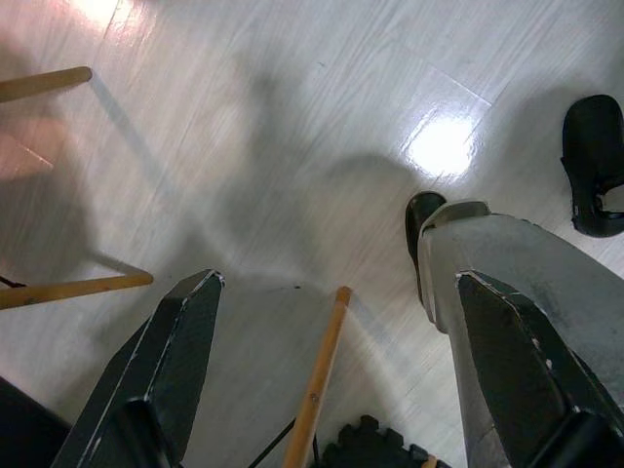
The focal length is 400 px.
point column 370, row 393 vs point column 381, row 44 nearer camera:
Point column 381, row 44.
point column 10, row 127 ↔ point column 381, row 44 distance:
66 cm.
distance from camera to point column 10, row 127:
70 cm.
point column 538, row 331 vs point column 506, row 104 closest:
Point column 538, row 331.
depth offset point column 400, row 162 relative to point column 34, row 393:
-27 cm.
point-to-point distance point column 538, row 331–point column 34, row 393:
111 cm.
